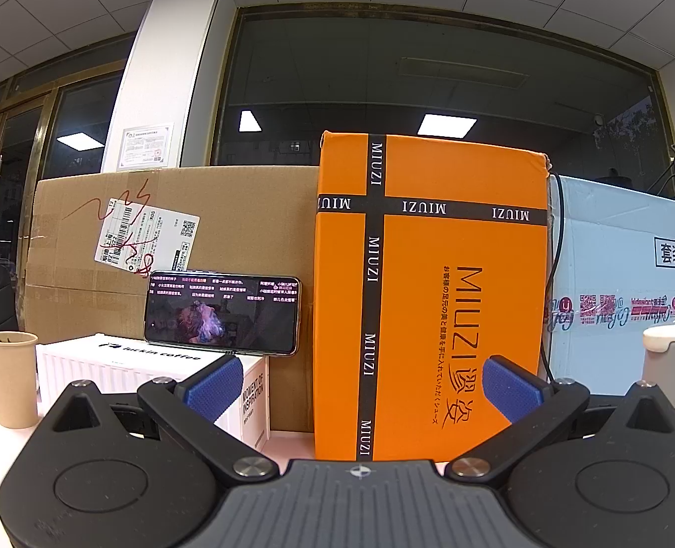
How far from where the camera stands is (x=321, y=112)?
2.800 m

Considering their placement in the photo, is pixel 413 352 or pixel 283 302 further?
pixel 283 302

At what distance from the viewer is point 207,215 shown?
38.0cm

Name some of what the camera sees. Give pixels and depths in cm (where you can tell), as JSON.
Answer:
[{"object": "paper cup", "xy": [10, 378]}, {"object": "orange MIUZI box", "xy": [430, 293], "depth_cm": 30.2}, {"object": "phone", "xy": [221, 316], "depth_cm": 35.3}, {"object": "brown carton", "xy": [162, 243], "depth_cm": 37.9}, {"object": "white coffee box", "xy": [128, 366], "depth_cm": 26.3}]

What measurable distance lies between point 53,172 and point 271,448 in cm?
302.9

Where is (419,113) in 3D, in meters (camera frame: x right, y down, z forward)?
(0.679, -1.361, 2.903)

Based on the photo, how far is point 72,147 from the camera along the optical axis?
7.287 ft

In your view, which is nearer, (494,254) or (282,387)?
(494,254)

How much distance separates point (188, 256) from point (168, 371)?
0.494 feet

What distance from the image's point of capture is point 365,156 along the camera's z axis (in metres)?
0.298

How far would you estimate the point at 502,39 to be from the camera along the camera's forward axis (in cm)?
202.5

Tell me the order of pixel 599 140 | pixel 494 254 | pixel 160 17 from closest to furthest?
pixel 494 254, pixel 160 17, pixel 599 140

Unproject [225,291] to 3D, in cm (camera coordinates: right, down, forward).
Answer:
(-11.1, 1.7, 35.7)

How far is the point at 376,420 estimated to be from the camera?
0.308 metres

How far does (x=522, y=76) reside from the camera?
2.233 metres

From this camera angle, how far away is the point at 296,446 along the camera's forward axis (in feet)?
1.115

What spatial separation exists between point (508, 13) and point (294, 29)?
1.457m

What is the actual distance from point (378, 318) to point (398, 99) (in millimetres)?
2999
